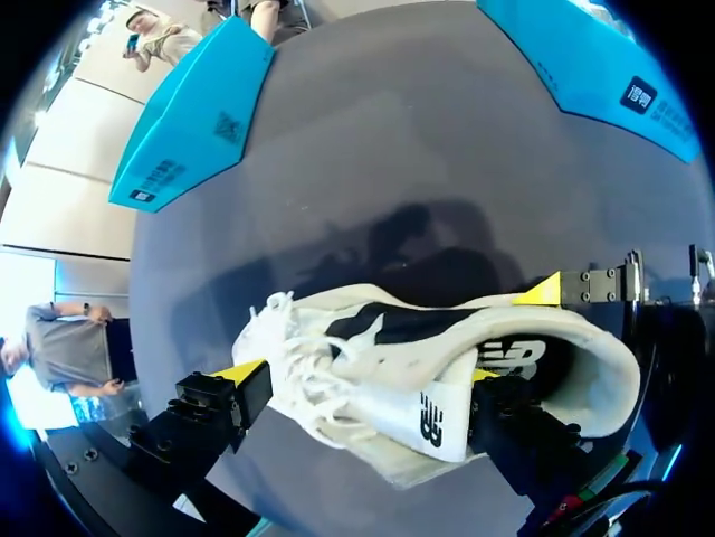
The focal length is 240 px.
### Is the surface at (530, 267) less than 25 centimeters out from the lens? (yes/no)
Yes.

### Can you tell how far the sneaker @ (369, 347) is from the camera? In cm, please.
The sneaker @ (369, 347) is at a depth of 11.1 centimeters.

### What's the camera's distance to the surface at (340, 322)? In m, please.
Along the camera's viewing axis, the surface at (340, 322) is 0.145 meters out.

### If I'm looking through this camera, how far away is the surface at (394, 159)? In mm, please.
Measured from the camera, the surface at (394, 159) is 198 millimeters away.

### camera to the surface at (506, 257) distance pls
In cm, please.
The z-distance from the camera to the surface at (506, 257) is 15.9 centimeters.

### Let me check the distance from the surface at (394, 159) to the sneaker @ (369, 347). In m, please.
The sneaker @ (369, 347) lies at a distance from the surface at (394, 159) of about 0.168 meters.

